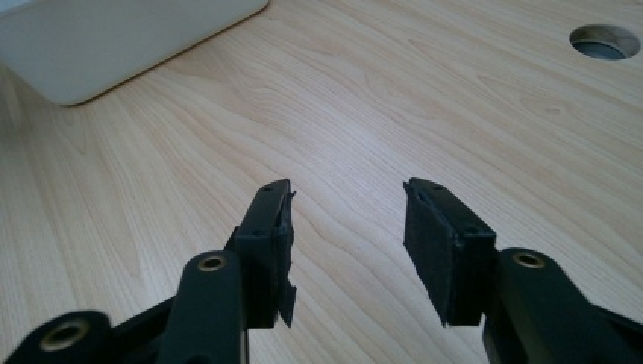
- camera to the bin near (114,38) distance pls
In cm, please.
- roughly 29.7 cm
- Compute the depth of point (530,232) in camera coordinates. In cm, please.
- roughly 19.6 cm
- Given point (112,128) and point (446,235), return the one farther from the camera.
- point (112,128)
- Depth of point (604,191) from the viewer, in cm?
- roughly 20.4 cm
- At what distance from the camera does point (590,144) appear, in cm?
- roughly 22.4 cm
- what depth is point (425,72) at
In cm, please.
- roughly 28.4 cm
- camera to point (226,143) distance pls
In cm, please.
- roughly 26.8 cm
